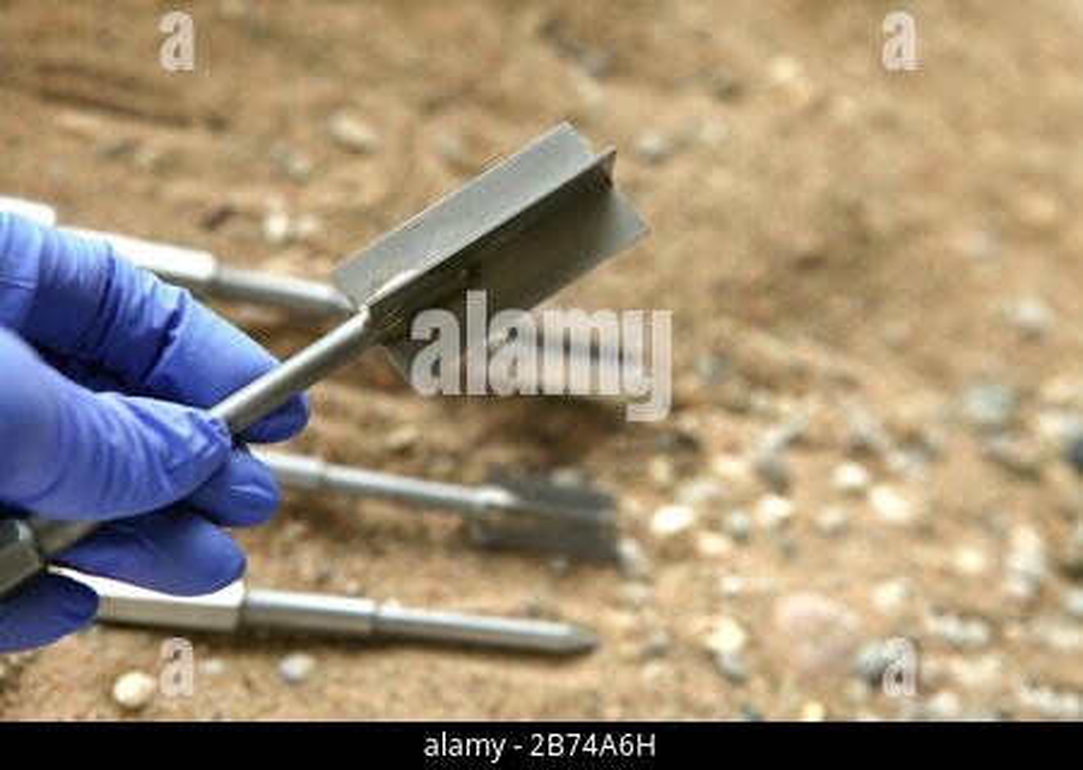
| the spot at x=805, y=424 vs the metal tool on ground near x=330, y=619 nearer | the metal tool on ground near x=330, y=619 |
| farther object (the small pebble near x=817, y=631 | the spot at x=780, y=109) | the spot at x=780, y=109 |
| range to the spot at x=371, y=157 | 64 cm |
